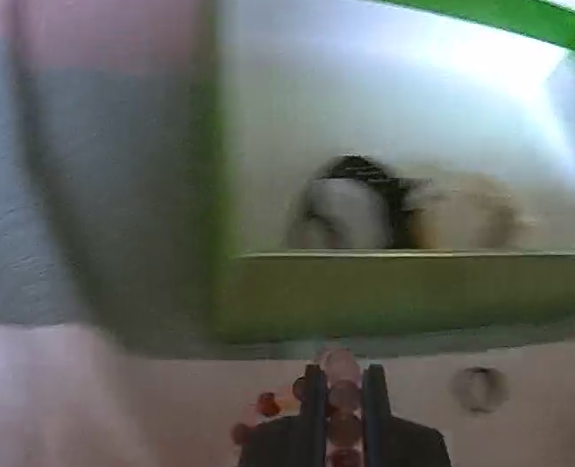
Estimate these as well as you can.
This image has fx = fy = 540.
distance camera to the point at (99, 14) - 30 cm
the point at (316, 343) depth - 22 cm
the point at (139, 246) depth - 23 cm
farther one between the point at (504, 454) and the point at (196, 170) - the point at (196, 170)
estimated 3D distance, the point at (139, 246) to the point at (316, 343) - 9 cm
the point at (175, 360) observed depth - 21 cm
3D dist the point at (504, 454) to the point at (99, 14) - 33 cm
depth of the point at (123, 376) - 20 cm
